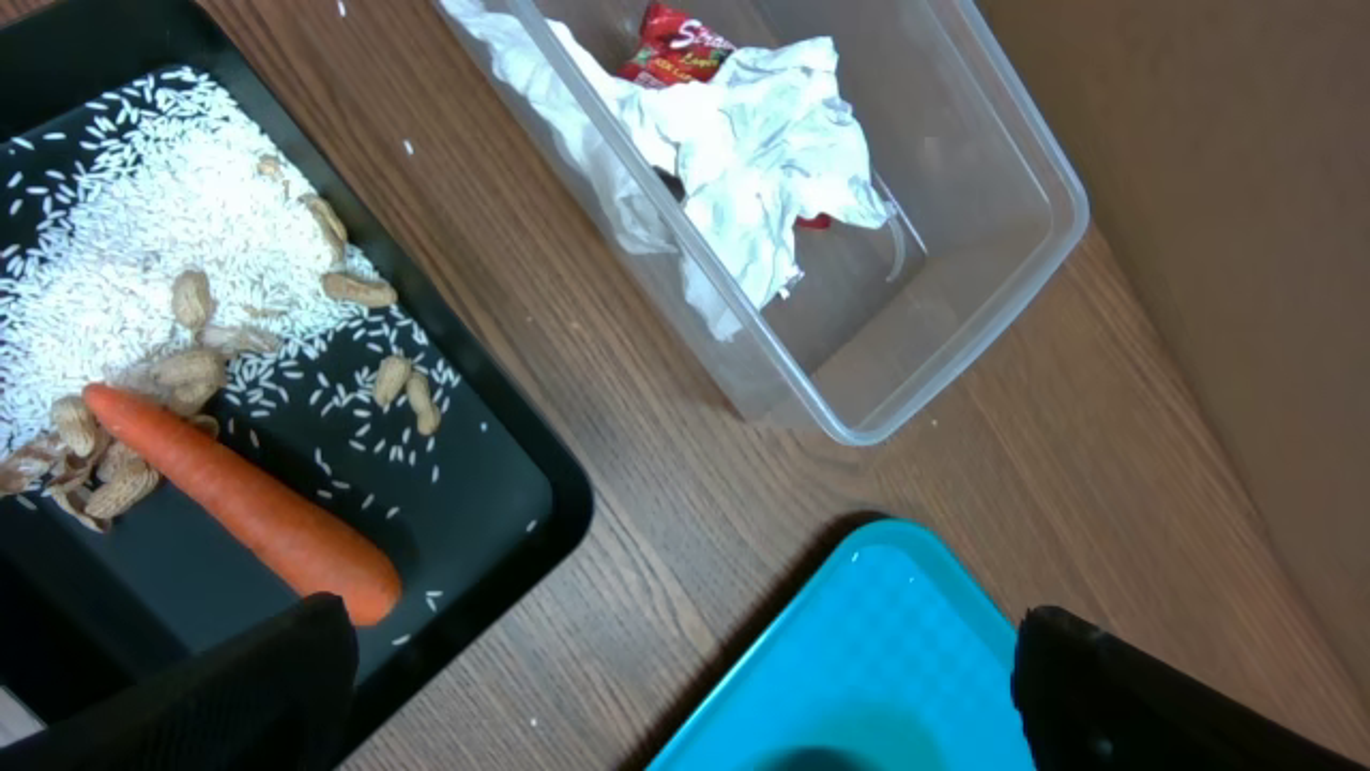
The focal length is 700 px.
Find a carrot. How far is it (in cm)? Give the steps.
Pixel: (315, 553)
Edge pixels: (86, 390), (391, 608)
Span in the image = √((391 − 86)² + (608 − 390)²) = 375 px
True span ≈ 13.8 cm
Distance from the camera = focal length × true span ÷ span in the image = 700 × 13.8 ÷ 375 = 25.8 cm
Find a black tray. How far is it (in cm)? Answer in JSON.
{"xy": [120, 600], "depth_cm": 26.3}
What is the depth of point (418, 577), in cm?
30.2
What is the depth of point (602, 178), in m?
0.315
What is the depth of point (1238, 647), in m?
0.490
